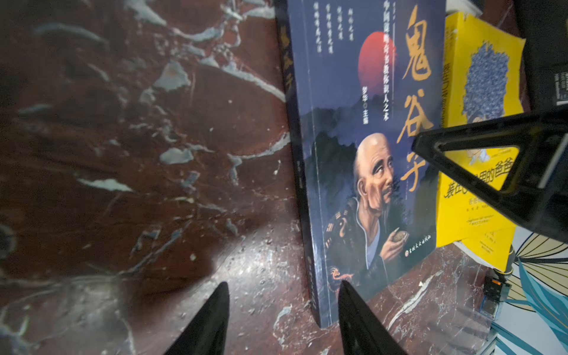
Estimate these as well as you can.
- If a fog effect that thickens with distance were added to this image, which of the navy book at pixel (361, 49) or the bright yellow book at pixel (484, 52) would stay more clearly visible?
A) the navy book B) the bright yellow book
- A)
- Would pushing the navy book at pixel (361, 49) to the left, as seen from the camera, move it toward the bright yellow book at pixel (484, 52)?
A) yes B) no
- B)
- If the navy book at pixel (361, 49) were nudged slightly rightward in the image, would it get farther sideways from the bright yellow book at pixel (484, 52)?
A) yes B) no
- B)
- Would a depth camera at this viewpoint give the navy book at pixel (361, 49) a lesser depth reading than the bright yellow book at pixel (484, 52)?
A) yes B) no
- A)
